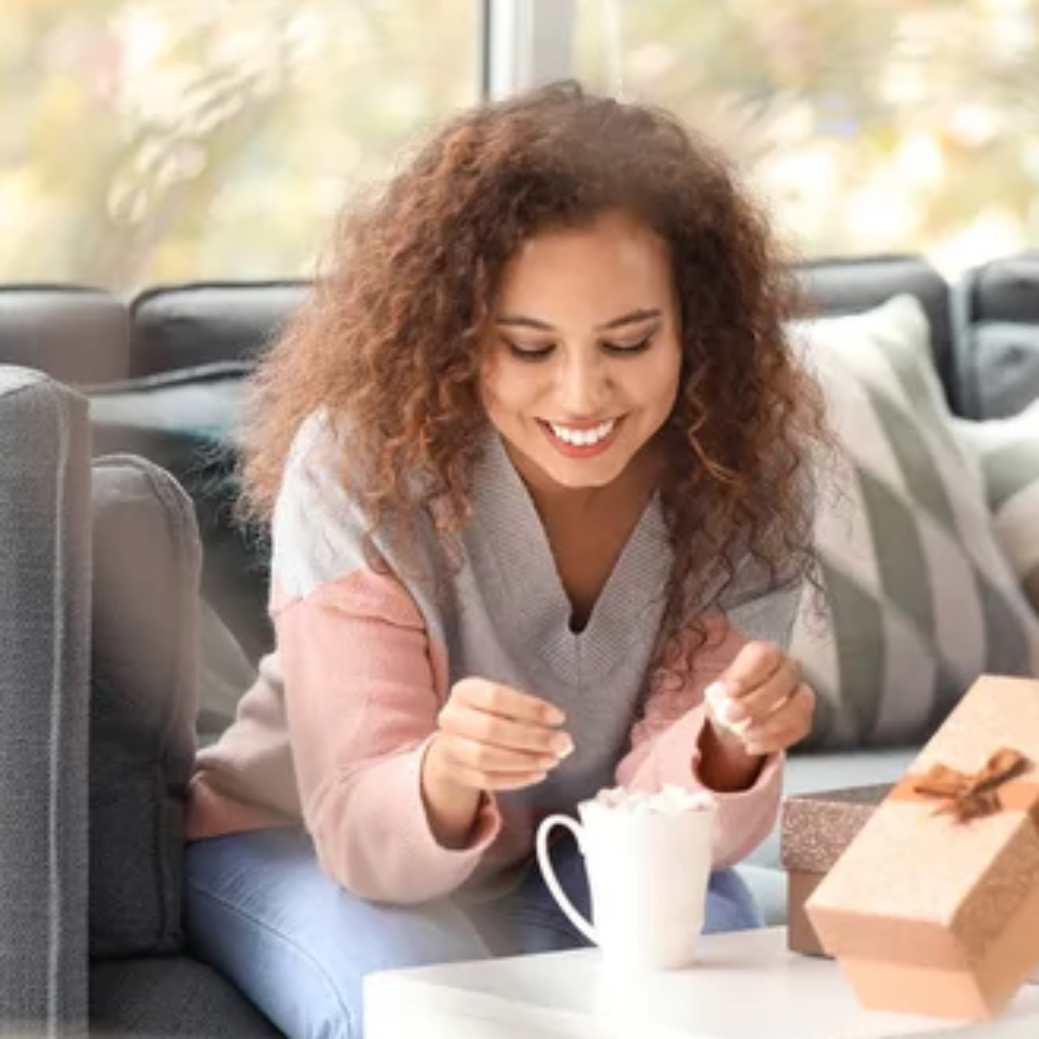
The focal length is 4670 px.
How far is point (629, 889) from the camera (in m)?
2.946
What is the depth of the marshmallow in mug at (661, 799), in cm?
298.7
